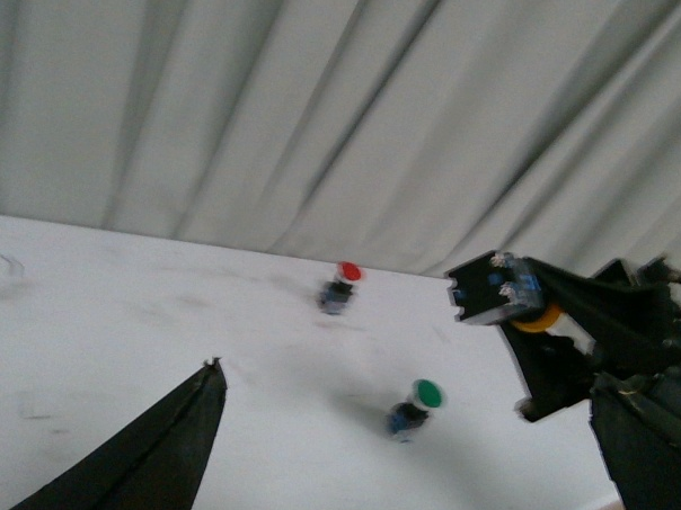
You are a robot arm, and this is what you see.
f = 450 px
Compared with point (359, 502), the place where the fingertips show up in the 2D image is higher.
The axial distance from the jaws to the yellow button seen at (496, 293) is 0.14 meters.
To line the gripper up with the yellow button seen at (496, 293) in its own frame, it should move 0.07 meters right and 0.07 meters down.
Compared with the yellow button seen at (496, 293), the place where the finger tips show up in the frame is lower.
